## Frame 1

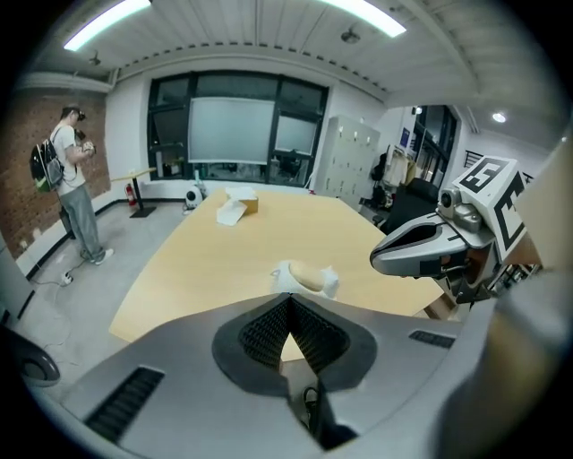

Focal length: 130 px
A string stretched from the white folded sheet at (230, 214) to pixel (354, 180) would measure 2.361 metres.
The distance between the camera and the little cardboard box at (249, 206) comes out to 0.578 metres.
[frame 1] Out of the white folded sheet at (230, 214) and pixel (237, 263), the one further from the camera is the white folded sheet at (230, 214).
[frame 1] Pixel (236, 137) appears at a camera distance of 2.132 metres.
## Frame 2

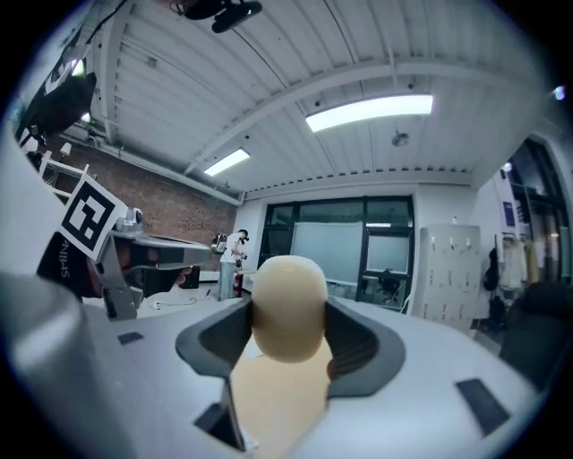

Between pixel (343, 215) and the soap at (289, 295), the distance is 2.914 metres.
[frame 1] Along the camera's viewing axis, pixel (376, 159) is 2.477 metres out.
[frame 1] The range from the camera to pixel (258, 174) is 2.634 metres.
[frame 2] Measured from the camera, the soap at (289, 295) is 0.084 metres away.
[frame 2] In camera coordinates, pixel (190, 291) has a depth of 2.479 metres.
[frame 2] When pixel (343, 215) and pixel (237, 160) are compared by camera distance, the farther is pixel (343, 215).
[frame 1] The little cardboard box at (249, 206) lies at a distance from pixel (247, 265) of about 0.313 metres.
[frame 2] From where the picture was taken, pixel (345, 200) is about 2.758 metres away.
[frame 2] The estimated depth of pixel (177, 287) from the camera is 2.399 metres.
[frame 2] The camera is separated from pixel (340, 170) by 2.282 metres.
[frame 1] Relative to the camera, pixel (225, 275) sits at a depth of 0.306 metres.
